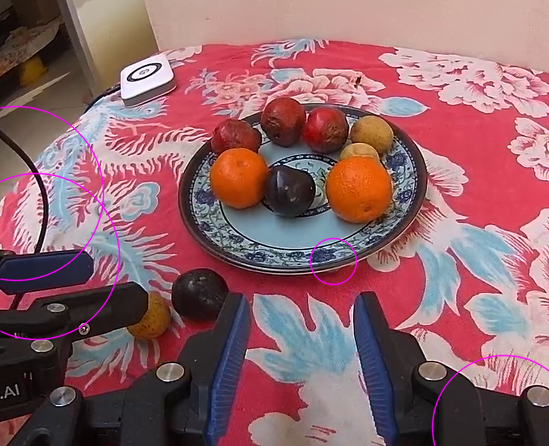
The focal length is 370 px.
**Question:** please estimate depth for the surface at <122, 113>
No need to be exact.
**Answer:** 34 centimetres or so.

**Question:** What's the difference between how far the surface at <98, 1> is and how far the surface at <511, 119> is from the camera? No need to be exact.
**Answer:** By about 93 centimetres.

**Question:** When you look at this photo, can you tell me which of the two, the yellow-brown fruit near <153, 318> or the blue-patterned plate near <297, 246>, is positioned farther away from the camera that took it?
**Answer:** The blue-patterned plate, it's more distant.

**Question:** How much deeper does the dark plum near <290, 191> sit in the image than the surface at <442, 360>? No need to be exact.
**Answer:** Estimated 5 centimetres.

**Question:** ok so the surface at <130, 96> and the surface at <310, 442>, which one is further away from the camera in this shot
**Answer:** The surface at <130, 96> is deeper.

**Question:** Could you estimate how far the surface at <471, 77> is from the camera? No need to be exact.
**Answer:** The surface at <471, 77> sits about 29 centimetres away.

